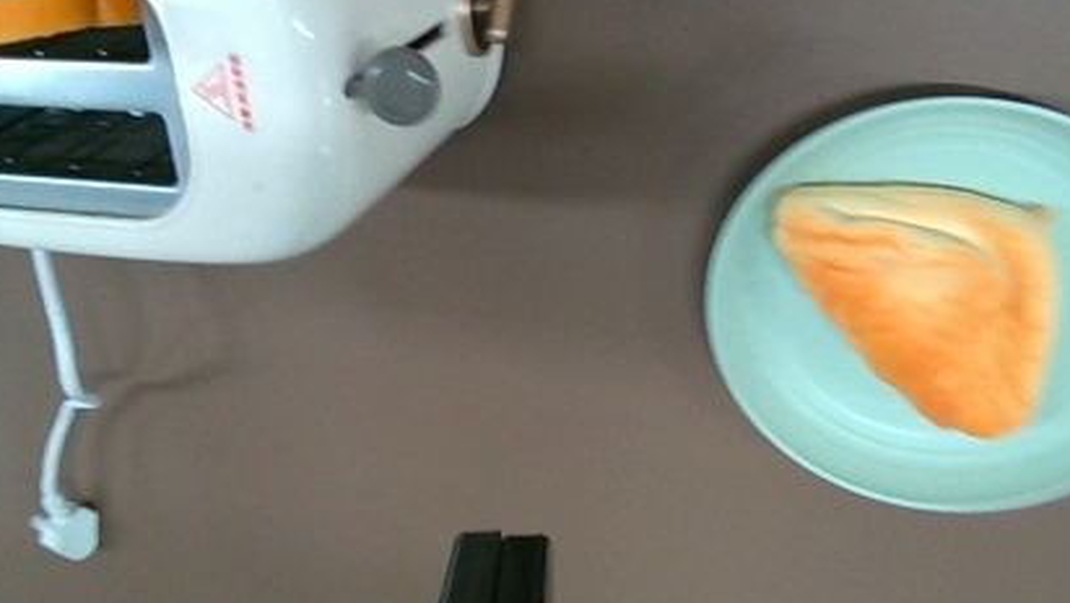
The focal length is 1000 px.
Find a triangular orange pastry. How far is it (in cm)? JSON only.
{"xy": [933, 297], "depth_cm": 39.3}
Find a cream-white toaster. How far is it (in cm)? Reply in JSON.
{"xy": [149, 35], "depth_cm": 30.1}
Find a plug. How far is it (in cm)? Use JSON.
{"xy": [66, 531], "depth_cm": 64.3}
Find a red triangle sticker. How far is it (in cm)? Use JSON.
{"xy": [227, 89], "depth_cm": 29.6}
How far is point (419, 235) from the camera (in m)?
0.499
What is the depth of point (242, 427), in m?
0.589
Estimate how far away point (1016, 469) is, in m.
0.451
